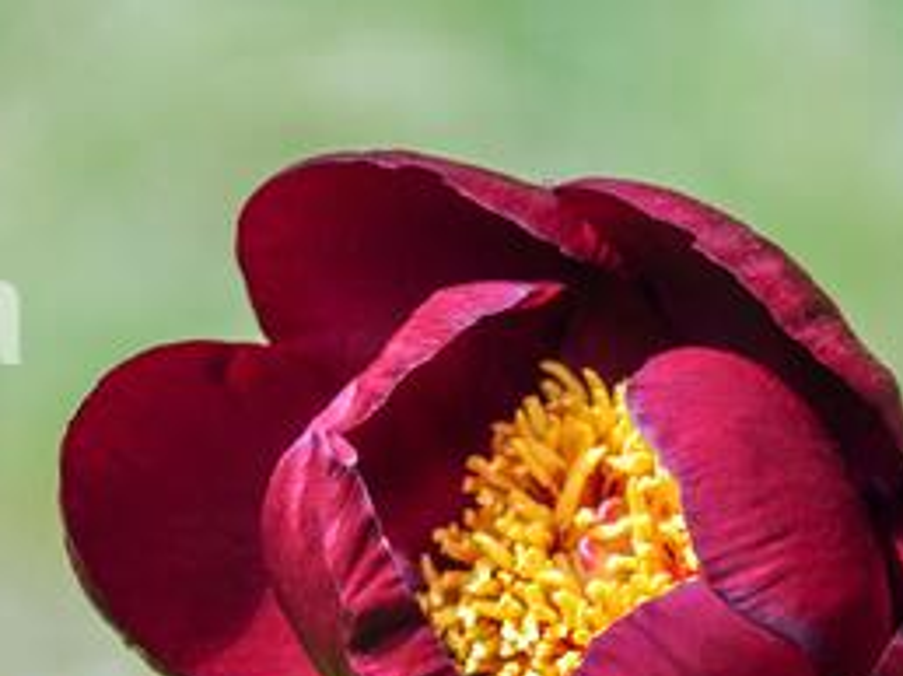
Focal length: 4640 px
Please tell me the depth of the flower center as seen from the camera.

Approx. 48.6 cm

